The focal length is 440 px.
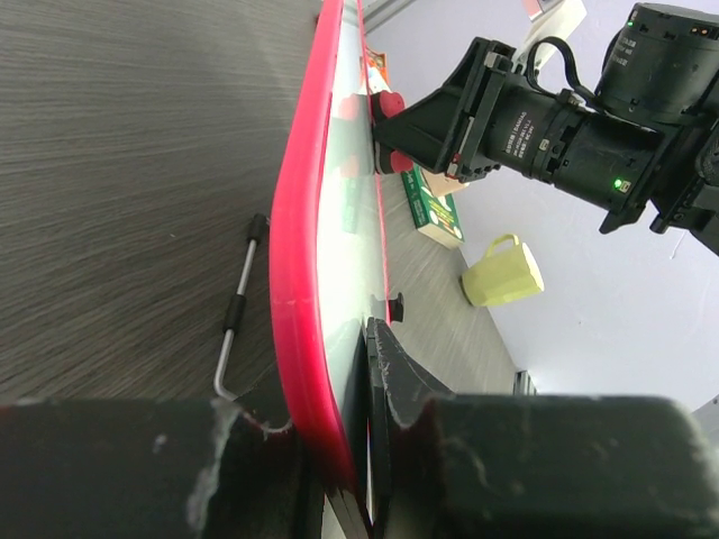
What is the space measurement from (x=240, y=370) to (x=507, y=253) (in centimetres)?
53.2

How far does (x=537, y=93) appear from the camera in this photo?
305mm

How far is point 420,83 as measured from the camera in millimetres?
781

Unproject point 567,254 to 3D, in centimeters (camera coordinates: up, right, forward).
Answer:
(3.1, 36.6, 77.4)

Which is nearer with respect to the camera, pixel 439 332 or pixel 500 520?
pixel 500 520

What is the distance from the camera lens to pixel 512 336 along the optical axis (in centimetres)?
85.9

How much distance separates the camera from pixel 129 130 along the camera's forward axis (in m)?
0.27

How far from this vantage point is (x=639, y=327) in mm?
766

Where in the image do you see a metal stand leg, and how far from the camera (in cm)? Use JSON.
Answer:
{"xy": [238, 309], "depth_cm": 28.4}

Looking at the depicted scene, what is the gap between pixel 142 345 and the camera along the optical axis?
22.4 centimetres

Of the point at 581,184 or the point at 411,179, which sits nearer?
the point at 581,184

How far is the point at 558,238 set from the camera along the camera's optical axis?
77.2 centimetres

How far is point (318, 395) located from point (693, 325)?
0.87 m

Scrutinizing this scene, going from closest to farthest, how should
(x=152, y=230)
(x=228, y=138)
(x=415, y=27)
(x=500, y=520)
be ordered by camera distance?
(x=500, y=520) < (x=152, y=230) < (x=228, y=138) < (x=415, y=27)

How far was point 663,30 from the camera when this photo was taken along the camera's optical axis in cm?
23.5

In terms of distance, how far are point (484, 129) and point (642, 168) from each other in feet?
0.34

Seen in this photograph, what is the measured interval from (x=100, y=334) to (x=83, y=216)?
6.2 centimetres

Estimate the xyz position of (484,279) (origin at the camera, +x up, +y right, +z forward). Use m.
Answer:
(-0.011, 0.198, 0.704)
